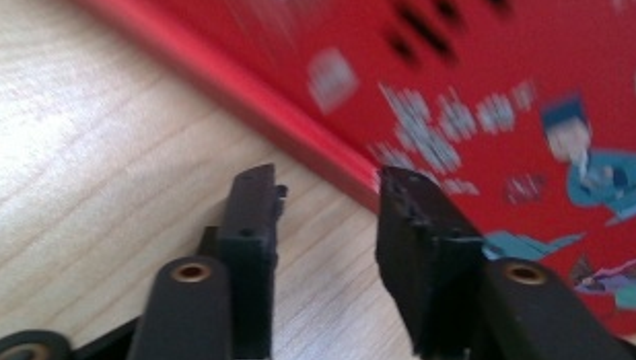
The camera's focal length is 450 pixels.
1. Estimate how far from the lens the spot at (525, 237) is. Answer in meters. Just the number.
0.12
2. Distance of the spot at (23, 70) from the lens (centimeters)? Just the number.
9
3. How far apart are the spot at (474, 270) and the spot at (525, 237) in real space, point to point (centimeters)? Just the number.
5
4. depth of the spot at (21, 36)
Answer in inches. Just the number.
3
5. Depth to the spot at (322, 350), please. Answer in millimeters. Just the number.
115
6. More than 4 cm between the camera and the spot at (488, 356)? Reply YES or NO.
YES
